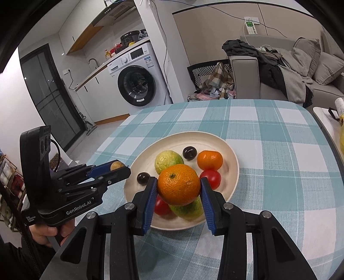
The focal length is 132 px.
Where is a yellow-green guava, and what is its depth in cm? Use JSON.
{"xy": [168, 160], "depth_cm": 20.7}
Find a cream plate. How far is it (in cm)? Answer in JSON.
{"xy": [228, 151], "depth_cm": 21.7}
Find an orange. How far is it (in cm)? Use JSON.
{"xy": [178, 184], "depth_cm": 10.8}
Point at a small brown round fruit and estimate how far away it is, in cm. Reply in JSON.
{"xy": [115, 165], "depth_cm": 19.0}
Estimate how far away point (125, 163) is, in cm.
31.4
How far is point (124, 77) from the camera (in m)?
1.23
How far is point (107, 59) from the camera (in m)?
1.53
